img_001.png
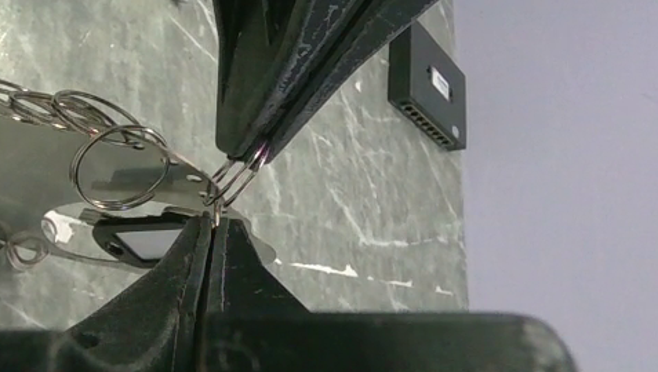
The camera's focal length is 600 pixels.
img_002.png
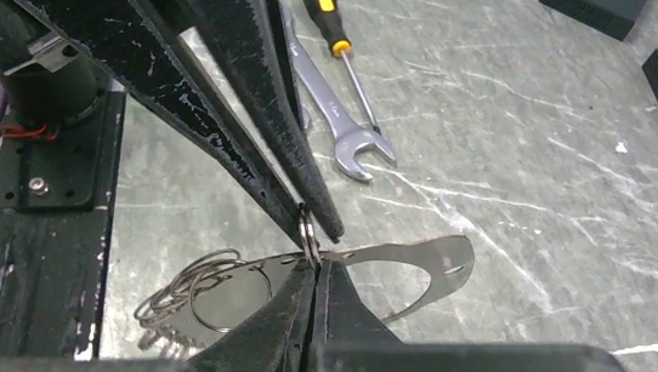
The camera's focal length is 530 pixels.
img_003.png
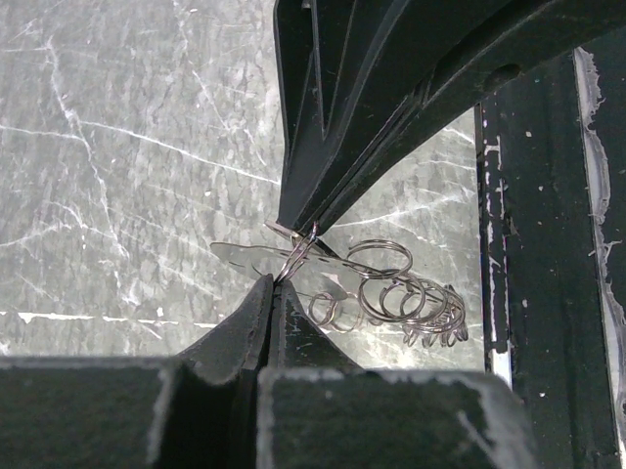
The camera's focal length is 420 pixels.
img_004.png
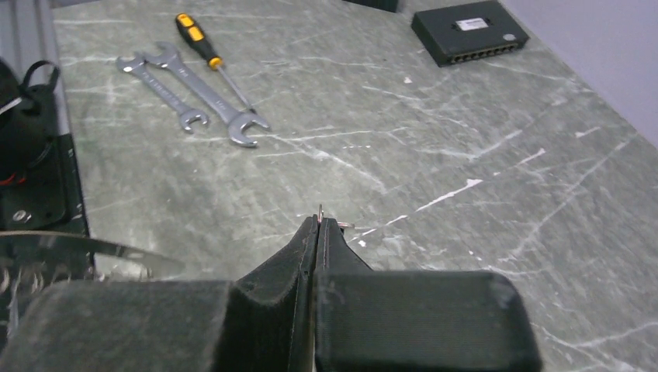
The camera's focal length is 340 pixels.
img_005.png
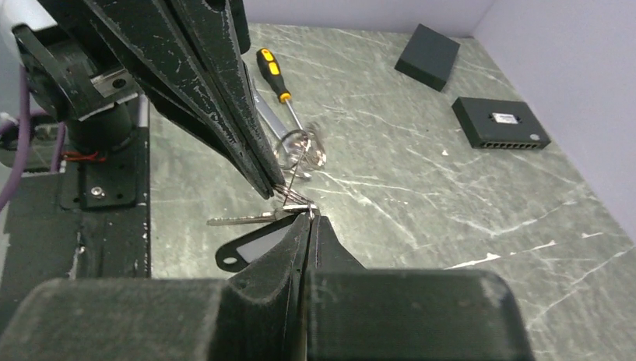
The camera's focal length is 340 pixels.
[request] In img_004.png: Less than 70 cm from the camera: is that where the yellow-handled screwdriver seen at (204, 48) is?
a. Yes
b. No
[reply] a
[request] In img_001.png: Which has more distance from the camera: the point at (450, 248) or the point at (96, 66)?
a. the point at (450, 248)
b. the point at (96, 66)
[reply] a
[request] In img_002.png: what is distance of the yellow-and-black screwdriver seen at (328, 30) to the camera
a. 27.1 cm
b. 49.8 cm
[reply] b
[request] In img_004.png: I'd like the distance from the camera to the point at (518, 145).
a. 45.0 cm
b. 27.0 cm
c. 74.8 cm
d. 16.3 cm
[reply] a
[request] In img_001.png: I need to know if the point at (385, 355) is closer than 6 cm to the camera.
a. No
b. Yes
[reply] b
